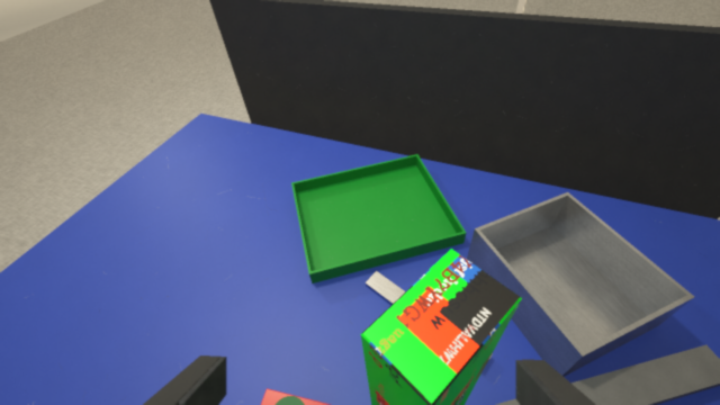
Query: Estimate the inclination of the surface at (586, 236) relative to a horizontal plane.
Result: 90°
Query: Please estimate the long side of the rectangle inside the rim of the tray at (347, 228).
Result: 177 mm
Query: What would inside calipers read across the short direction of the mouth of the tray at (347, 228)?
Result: 145 mm
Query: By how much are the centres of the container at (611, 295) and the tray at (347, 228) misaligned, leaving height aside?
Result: 219 mm
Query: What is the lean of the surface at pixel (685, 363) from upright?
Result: 90°
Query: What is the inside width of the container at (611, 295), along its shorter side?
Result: 112 mm
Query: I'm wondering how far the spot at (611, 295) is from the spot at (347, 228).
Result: 289 mm
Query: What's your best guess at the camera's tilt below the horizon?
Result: 46°
